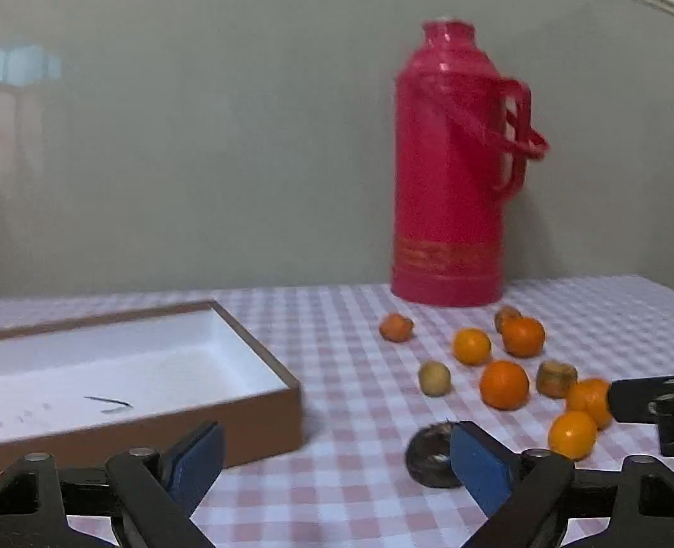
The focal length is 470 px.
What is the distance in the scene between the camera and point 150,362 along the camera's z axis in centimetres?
40.6

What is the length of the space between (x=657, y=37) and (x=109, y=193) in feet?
3.221

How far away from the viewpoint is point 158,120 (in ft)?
2.027

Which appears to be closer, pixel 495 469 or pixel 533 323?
pixel 495 469

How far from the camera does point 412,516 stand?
225 mm

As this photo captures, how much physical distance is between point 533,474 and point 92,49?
0.743 m

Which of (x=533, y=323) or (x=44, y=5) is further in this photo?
(x=44, y=5)

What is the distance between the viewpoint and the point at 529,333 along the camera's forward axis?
40.9cm

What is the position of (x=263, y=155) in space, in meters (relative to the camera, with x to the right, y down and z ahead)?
(-0.102, -0.167, 0.644)

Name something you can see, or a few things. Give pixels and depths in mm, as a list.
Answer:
- dark round fruit (431,457): 243 mm
- open brown box (54,384): 352 mm

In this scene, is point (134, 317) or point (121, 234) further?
point (121, 234)

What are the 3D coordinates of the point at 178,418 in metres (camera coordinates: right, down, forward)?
(-0.087, 0.078, 0.239)

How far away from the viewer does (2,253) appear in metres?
0.623

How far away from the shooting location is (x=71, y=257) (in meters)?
0.642

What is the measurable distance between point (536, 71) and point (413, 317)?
447mm

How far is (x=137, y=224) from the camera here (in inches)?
25.40

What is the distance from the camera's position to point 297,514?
0.227 meters

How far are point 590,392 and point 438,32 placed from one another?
0.462 m
